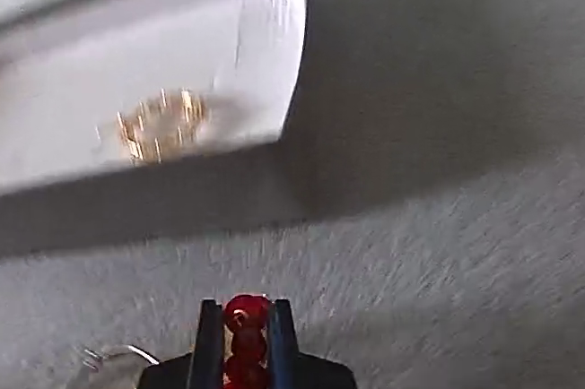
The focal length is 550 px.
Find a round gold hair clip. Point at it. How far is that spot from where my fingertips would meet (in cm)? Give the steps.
Where the fingertips would meet: at (244, 339), depth ≈ 12.9 cm
Round gold hair clip: at (164, 126), depth ≈ 23.9 cm
Forward = object depth - fingertip depth = 23.9 - 12.9 = 11.0 cm
Right of the fingertips ≈ -3.4 cm
Down from the fingertips ≈ -6.3 cm
Distance = √(forward² + right² + down²) = √(11.0² + (-3.4)² + (-6.3)²) = 13.1 cm
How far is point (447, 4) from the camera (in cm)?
26.0
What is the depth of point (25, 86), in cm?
32.9
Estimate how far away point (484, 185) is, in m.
0.17
